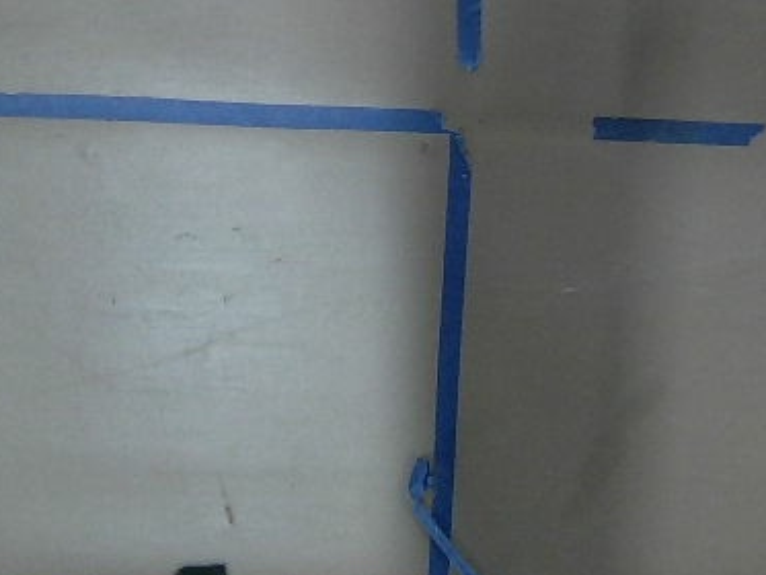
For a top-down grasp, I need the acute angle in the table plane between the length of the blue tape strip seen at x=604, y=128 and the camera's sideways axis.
~1 degree
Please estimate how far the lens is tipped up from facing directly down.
~21 degrees
